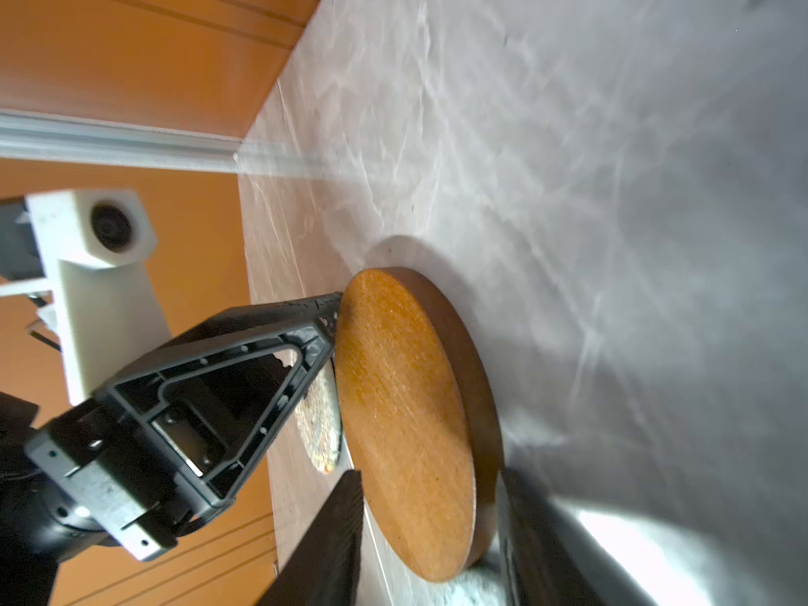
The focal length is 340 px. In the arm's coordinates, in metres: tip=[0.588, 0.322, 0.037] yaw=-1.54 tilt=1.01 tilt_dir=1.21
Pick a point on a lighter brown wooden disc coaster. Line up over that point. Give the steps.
Lighter brown wooden disc coaster: pixel (421, 430)
Where the gripper would land: (452, 477)
Error right in the picture ≈ -0.016 m
Error up in the picture ≈ 0.006 m
Picture right, in the arm's axes = (cos(yaw), sin(yaw)) = (cos(-1.54), sin(-1.54)) = (0.031, -1.000)
Picture up, in the arm's axes = (-sin(yaw), cos(yaw)) = (1.000, 0.031)
Move = error right × picture right + error up × picture up = -0.016 × (0.031, -1.000) + 0.006 × (1.000, 0.031) = (0.006, 0.016) m
Target = tip + move = (0.588, 0.322) + (0.006, 0.016) = (0.594, 0.338) m
Length of the move = √(0.006² + 0.016²) = 0.017 m
Lined up to begin with (within 0.02 m)? 0.017 < 0.02, so yes
